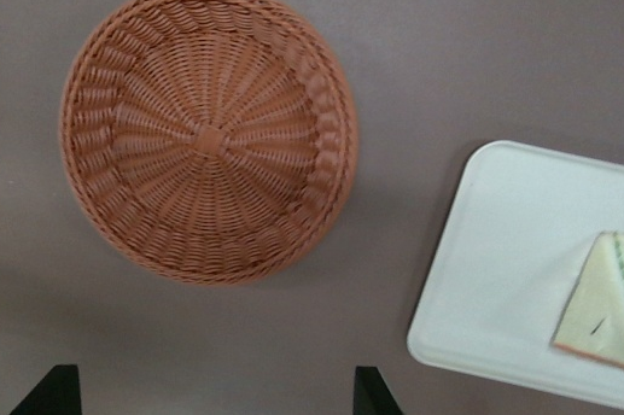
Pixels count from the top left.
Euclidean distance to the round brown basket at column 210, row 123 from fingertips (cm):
36.4
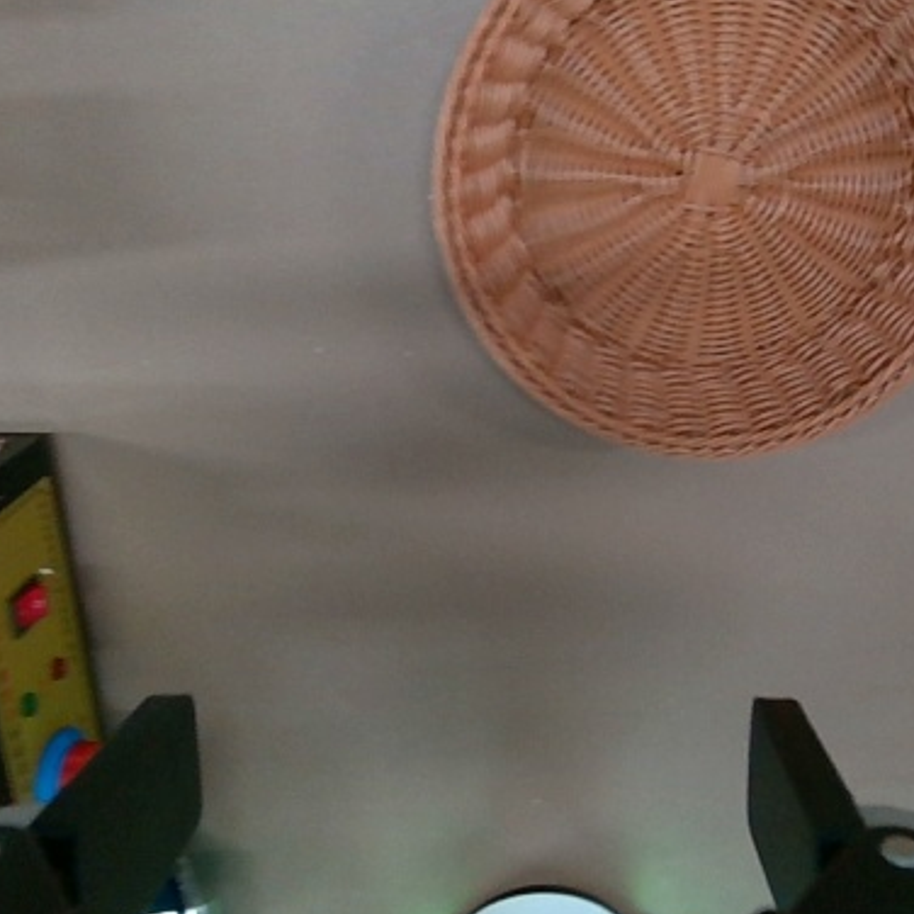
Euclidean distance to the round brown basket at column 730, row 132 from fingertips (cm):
41.6
